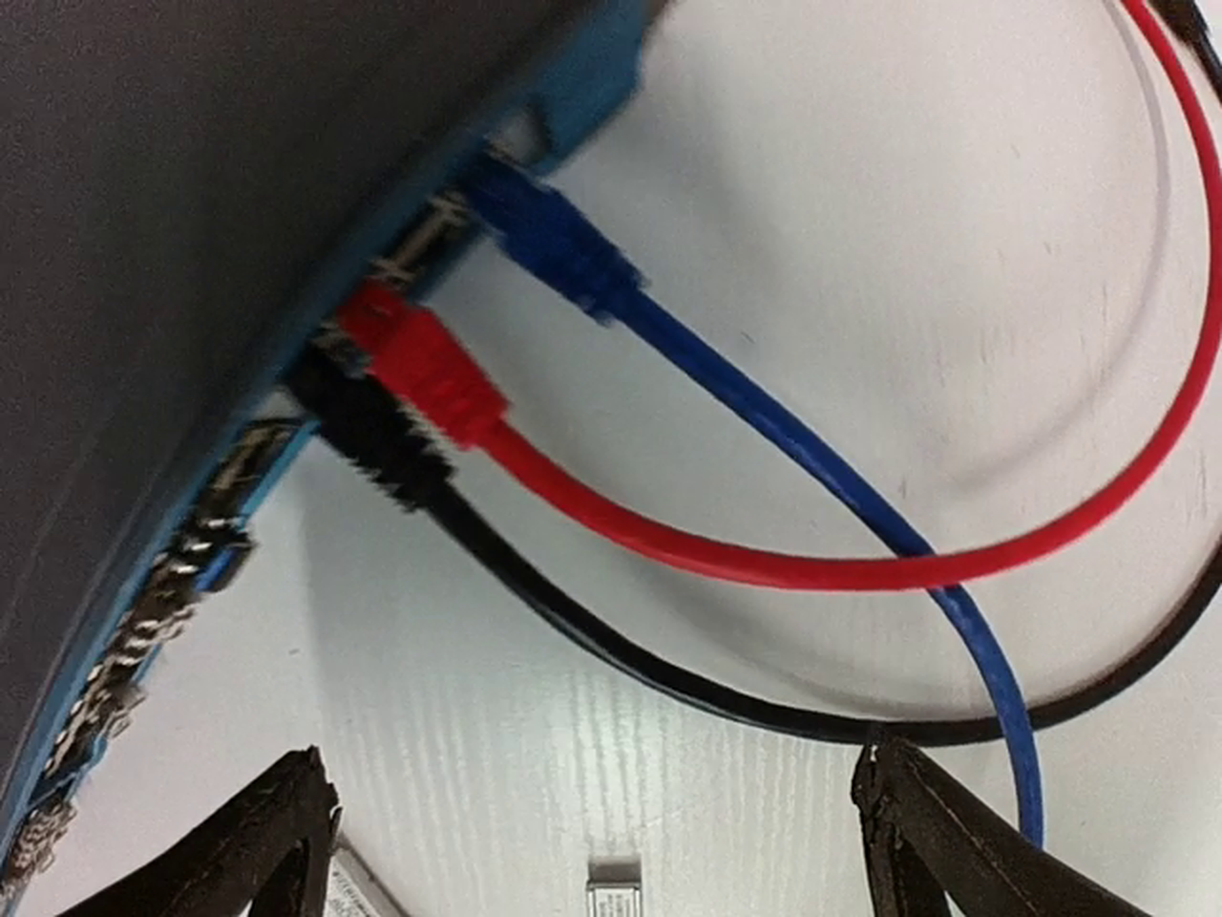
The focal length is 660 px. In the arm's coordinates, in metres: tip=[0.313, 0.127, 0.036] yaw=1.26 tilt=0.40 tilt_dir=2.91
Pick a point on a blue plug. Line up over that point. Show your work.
Blue plug: pixel (552, 239)
Spot straight below the gripper: (599, 688)
Offset right in the image ≈ -0.005 m
Offset up in the image ≈ 0.085 m
Image right, in the arm's axes = (cos(yaw), sin(yaw)) = (cos(1.26), sin(1.26)) = (0.306, 0.952)
Image up, in the arm's axes = (-sin(yaw), cos(yaw)) = (-0.952, 0.306)
Move = offset right × image right + offset up × image up = -0.005 × (0.306, 0.952) + 0.085 × (-0.952, 0.306) = (-0.082, 0.021) m
Goal = tip + move = (0.313, 0.127) + (-0.082, 0.021) = (0.231, 0.148) m
Length of the move = √((-0.082)² + 0.021²) = 0.085 m
Already lined up (within 0.02 m)? 0.085 ≥ 0.02, so no
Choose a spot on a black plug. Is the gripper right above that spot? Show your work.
Black plug: pixel (363, 440)
Spot straight below the gripper: (599, 688)
Offset right in the image ≈ -0.037 m
Offset up in the image ≈ 0.055 m
Image right, in the arm's axes = (cos(yaw), sin(yaw)) = (cos(1.26), sin(1.26)) = (0.306, 0.952)
Image up, in the arm's axes = (-sin(yaw), cos(yaw)) = (-0.952, 0.306)
Move = offset right × image right + offset up × image up = -0.037 × (0.306, 0.952) + 0.055 × (-0.952, 0.306) = (-0.064, -0.018) m
Goal = tip + move = (0.313, 0.127) + (-0.064, -0.018) = (0.249, 0.109) m
Length of the move = √((-0.064)² + (-0.018)²) = 0.066 m
Lined up (within 0.02 m)? 0.066 ≥ 0.02, so no
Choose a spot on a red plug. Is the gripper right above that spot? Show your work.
Red plug: pixel (421, 365)
Spot straight below the gripper: (599, 688)
Offset right in the image ≈ -0.026 m
Offset up in the image ≈ 0.066 m
Image right, in the arm's axes = (cos(yaw), sin(yaw)) = (cos(1.26), sin(1.26)) = (0.306, 0.952)
Image up, in the arm's axes = (-sin(yaw), cos(yaw)) = (-0.952, 0.306)
Move = offset right × image right + offset up × image up = -0.026 × (0.306, 0.952) + 0.066 × (-0.952, 0.306) = (-0.071, -0.005) m
Goal = tip + move = (0.313, 0.127) + (-0.071, -0.005) = (0.242, 0.122) m
Length of the move = √((-0.071)² + (-0.005)²) = 0.071 m
Lined up (within 0.02 m)? 0.071 ≥ 0.02, so no
